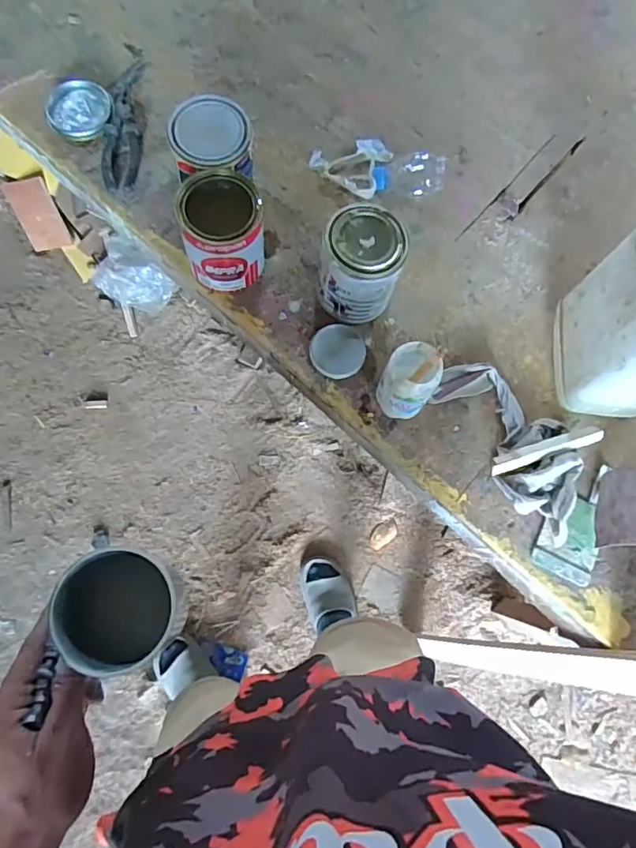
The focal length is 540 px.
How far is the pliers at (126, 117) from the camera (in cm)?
83.5
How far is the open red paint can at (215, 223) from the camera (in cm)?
72.6
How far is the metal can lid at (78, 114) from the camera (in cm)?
83.2
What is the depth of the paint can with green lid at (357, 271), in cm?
73.8
